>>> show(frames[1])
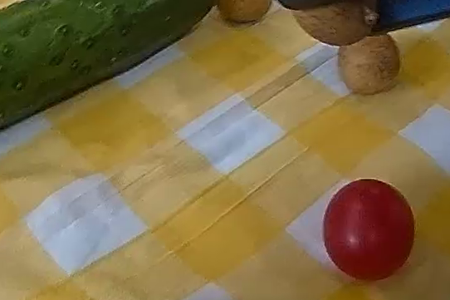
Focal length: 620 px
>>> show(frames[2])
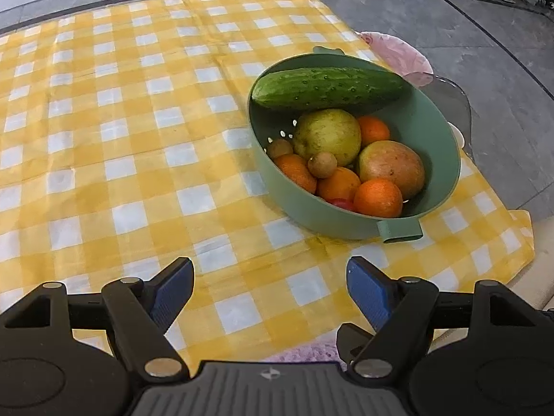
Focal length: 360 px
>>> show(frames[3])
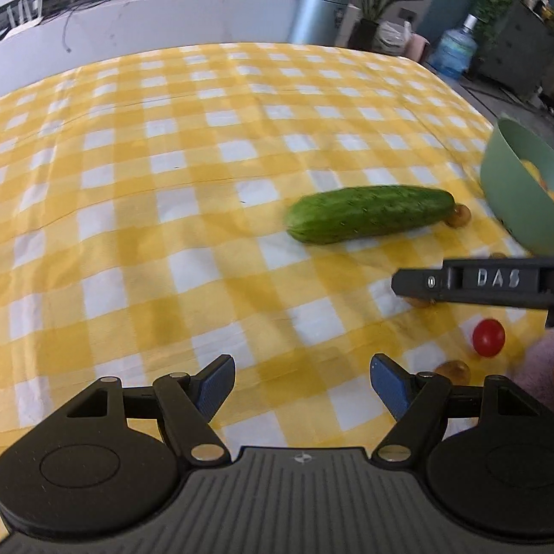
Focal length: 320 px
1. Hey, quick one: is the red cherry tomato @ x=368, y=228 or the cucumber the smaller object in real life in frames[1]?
red cherry tomato
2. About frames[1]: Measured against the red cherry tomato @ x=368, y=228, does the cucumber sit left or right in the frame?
left
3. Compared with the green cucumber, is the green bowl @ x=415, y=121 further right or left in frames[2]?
right
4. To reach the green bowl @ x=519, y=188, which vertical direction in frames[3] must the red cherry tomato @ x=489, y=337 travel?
up
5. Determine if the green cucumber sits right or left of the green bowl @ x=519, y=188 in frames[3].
left
